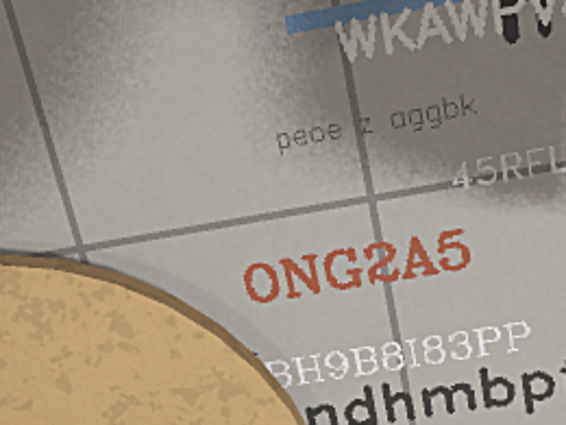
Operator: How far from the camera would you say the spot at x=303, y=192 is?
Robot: The z-distance from the camera to the spot at x=303, y=192 is 14.4cm.
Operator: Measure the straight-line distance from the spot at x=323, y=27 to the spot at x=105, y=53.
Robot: A string stretched from the spot at x=323, y=27 to the spot at x=105, y=53 would measure 3.0cm.
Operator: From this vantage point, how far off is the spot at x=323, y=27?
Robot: The spot at x=323, y=27 sits 13.6cm from the camera.
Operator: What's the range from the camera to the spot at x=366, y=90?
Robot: The estimated depth of the spot at x=366, y=90 from the camera is 13.9cm.
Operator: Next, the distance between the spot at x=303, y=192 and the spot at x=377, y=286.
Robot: In the real scene, the spot at x=303, y=192 and the spot at x=377, y=286 are separated by 1.8cm, point to point.
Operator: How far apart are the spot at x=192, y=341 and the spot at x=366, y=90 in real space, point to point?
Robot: The estimated distance from the spot at x=366, y=90 to the spot at x=192, y=341 is 4.5cm.
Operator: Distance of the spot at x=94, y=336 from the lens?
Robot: From the look of it, the spot at x=94, y=336 is 15.0cm from the camera.
